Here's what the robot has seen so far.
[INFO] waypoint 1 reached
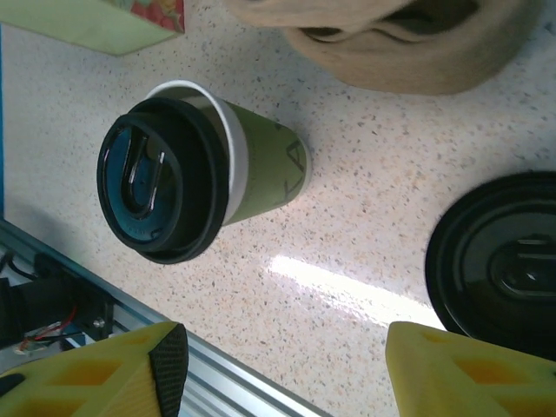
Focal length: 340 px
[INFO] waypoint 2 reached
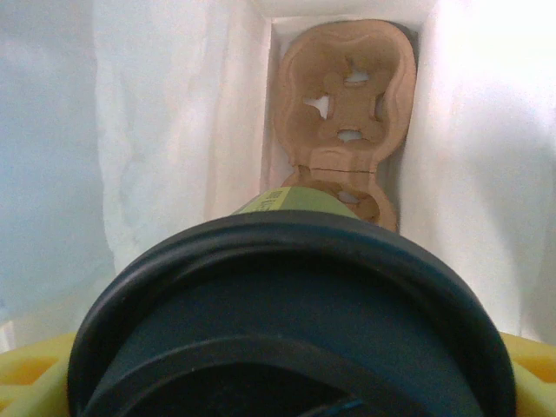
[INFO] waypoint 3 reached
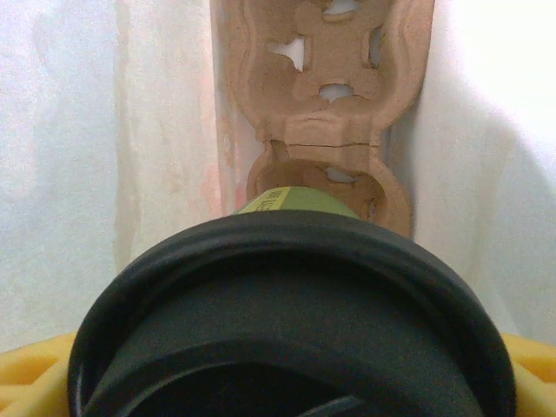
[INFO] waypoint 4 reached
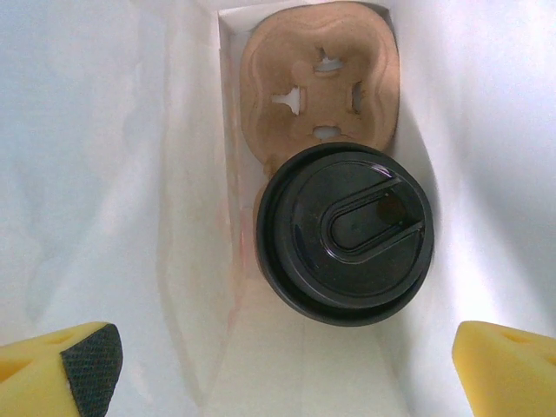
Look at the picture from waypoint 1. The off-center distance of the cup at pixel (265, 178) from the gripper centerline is 1.0 centimetres left.
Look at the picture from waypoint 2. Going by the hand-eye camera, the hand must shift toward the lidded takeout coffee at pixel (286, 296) up.
